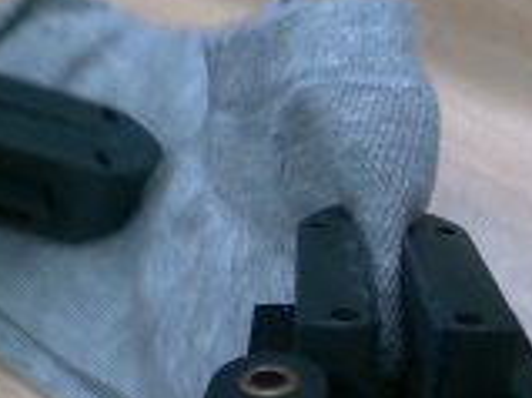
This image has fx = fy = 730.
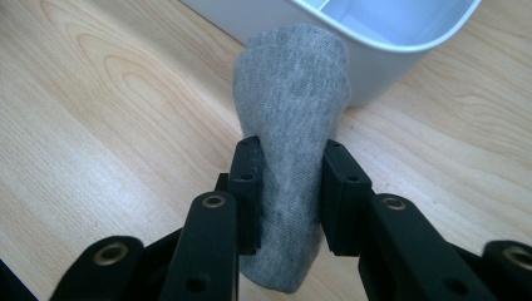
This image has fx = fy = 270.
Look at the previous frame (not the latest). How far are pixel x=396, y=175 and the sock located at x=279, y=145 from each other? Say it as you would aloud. two centimetres
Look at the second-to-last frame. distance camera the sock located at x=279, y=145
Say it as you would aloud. ten centimetres
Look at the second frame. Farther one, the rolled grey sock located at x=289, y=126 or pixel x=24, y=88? pixel x=24, y=88
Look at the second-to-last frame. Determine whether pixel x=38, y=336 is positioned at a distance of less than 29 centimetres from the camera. yes
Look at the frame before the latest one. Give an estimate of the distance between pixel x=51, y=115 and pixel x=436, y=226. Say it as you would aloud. six centimetres
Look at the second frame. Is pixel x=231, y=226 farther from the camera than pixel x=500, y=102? no
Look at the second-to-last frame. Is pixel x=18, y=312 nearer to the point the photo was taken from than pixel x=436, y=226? no
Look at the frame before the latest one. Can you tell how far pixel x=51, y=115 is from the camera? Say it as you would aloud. twelve centimetres
